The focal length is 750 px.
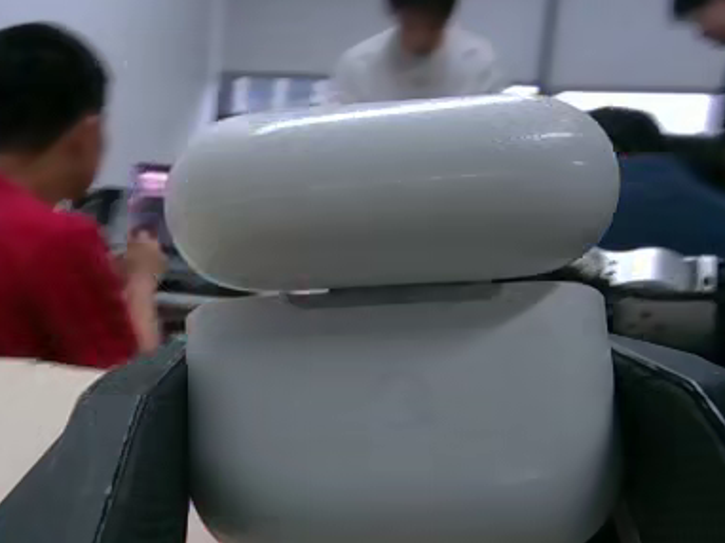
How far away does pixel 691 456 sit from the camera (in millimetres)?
73

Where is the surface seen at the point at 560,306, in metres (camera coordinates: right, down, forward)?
(0.023, 0.004, 0.088)

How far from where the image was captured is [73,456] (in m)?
0.069

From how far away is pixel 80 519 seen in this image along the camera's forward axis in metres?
0.060

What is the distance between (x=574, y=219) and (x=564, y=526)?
0.034m

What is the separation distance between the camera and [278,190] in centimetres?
8.1

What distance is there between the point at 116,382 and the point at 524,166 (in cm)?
5.1

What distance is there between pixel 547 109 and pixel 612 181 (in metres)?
0.011

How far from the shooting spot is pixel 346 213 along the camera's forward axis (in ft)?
0.267

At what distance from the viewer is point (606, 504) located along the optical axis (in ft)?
0.279

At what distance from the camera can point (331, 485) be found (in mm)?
83

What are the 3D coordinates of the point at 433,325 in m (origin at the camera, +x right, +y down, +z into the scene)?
(0.008, 0.006, 0.088)

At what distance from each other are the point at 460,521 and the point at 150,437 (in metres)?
0.035

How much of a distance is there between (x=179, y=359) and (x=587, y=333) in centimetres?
4.9

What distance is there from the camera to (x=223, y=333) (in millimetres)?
89

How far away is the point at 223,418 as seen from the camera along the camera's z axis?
0.284 feet

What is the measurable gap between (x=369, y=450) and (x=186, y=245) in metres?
0.031

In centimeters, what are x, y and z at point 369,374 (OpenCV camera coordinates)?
(0.1, 1.2, 8.7)
